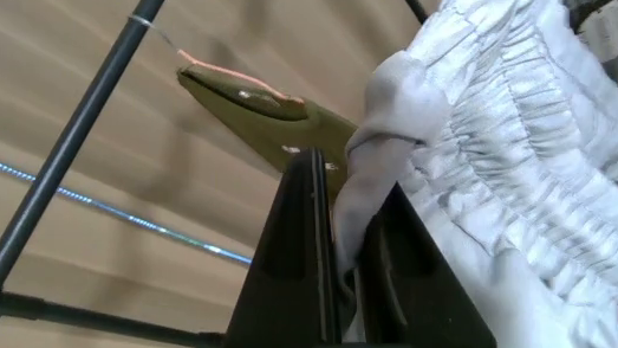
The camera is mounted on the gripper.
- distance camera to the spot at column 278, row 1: 78.5 centimeters
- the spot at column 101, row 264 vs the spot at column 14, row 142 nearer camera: the spot at column 14, row 142
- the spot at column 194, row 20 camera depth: 66.6 centimeters
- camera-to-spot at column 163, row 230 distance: 69.0 centimeters
